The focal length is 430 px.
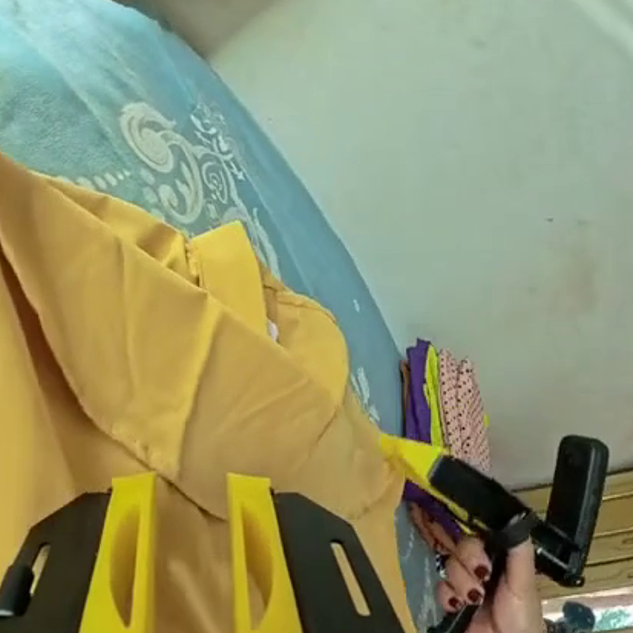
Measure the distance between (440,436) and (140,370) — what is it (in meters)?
0.742

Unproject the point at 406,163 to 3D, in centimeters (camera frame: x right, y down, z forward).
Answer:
(17.2, -28.7, 81.0)

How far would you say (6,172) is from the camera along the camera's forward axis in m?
0.170

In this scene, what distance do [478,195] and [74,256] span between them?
82.3 centimetres

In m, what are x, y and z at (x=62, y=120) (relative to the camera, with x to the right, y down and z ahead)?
(-0.169, -0.162, 0.281)

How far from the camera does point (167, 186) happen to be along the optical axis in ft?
1.230

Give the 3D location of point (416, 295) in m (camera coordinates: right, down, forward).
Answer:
(0.229, -0.058, 1.033)

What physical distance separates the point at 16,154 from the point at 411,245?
2.640 feet

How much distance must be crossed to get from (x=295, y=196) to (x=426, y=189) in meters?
0.284

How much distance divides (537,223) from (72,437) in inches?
38.29

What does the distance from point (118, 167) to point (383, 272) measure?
722 millimetres

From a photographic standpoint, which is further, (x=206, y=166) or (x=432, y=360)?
(x=432, y=360)

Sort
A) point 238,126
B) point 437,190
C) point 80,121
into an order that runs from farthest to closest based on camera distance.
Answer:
point 437,190
point 238,126
point 80,121

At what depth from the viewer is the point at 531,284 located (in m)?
1.014

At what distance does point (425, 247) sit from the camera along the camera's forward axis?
37.16 inches

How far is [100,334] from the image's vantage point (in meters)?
0.194

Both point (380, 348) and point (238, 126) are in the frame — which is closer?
point (238, 126)

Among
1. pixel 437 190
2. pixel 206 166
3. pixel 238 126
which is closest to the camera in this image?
pixel 206 166

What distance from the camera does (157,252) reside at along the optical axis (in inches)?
11.27

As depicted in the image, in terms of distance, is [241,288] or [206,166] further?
[206,166]

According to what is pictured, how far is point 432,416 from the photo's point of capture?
0.876 metres

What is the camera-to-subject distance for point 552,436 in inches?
59.55

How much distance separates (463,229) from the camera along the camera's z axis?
0.912 metres
